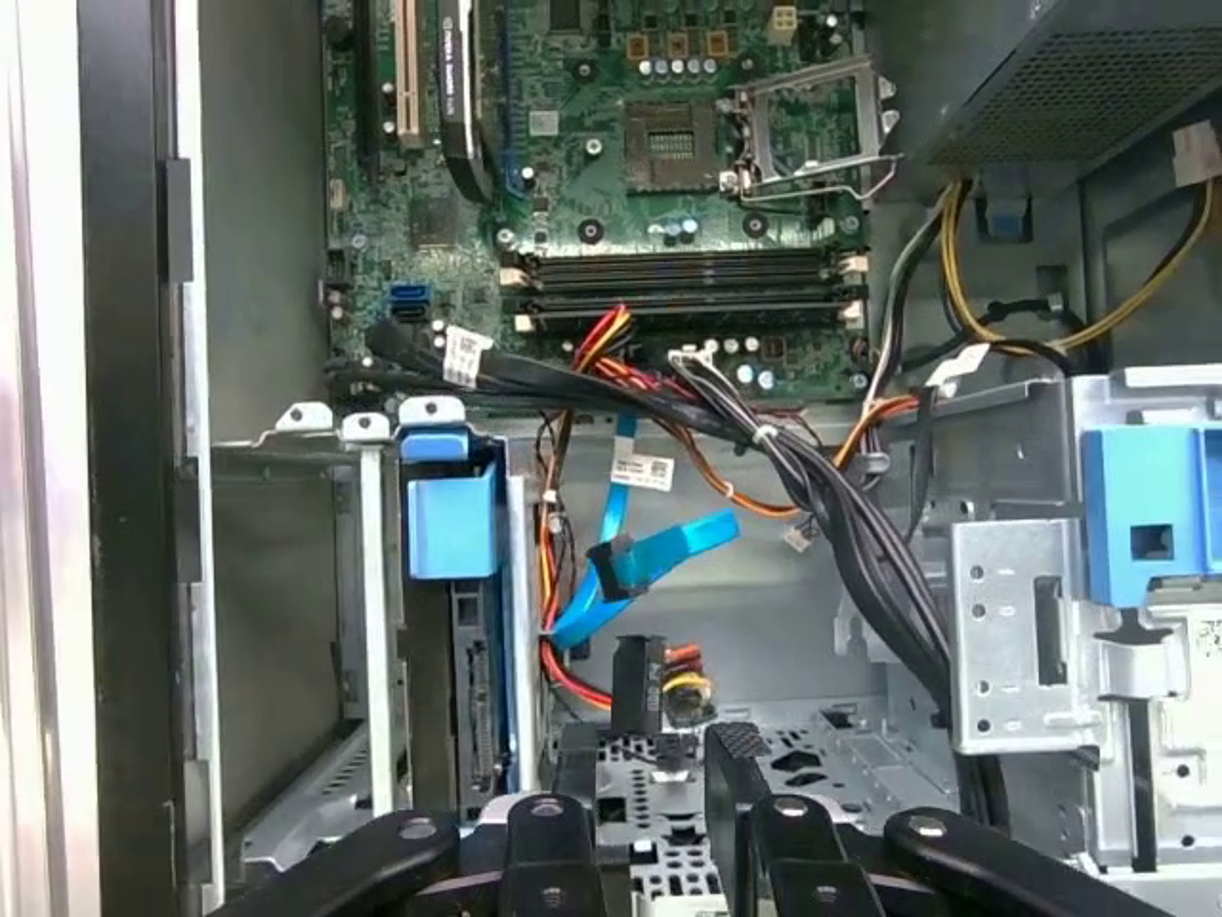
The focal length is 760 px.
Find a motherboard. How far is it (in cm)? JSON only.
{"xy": [545, 163], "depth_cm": 34.3}
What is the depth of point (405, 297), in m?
0.338
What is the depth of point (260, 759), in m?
0.252
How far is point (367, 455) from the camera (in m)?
0.204
